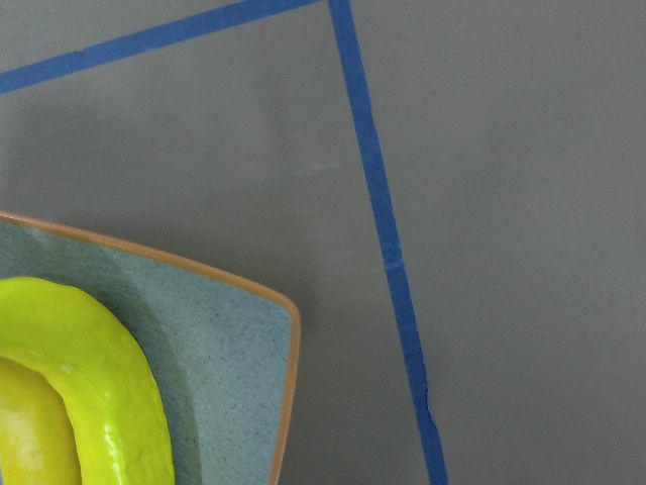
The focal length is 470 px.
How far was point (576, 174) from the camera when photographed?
0.225 metres

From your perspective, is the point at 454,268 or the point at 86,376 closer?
the point at 86,376

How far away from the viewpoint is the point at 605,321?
0.234 m

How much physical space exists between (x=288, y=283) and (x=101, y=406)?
0.338 ft

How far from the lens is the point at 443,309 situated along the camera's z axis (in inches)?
9.54

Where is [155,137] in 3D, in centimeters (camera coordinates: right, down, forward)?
(-8.7, -5.6, 24.5)

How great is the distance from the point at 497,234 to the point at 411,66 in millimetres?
93

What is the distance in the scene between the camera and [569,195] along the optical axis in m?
0.227

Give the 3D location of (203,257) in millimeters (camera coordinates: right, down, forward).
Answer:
(-64, 7, 252)

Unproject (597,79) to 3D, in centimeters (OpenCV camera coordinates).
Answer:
(12.8, -7.7, 21.7)

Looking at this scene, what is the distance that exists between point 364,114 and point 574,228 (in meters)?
0.117

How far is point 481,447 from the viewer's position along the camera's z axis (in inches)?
9.91

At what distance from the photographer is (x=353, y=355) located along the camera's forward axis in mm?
251

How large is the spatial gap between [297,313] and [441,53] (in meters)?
0.142

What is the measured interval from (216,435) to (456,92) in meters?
0.198

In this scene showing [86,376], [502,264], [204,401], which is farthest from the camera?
[502,264]

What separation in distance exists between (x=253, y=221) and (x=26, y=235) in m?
0.102

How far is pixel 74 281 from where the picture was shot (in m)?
0.208

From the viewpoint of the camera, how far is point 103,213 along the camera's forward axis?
0.837 feet

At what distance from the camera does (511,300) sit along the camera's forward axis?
0.238 metres

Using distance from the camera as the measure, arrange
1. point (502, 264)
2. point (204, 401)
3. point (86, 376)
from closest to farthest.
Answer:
point (86, 376) < point (204, 401) < point (502, 264)

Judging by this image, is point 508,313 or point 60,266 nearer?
point 60,266

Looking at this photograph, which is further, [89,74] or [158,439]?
[89,74]
